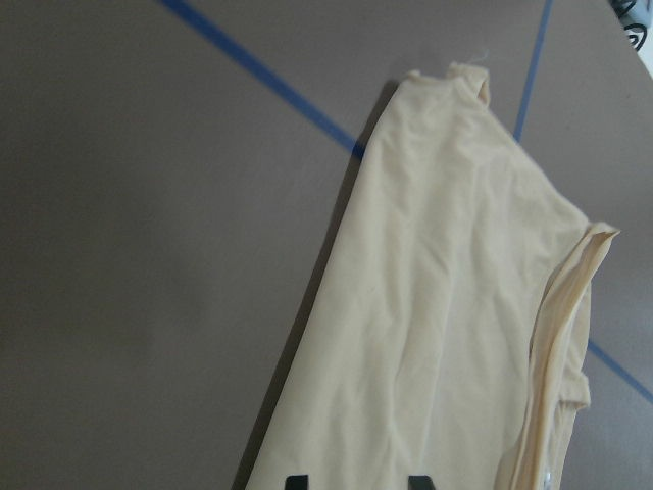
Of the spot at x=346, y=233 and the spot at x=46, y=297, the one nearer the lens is the spot at x=46, y=297.
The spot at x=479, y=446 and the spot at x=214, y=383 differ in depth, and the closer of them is the spot at x=214, y=383.
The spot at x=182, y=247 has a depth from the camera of 211 mm.
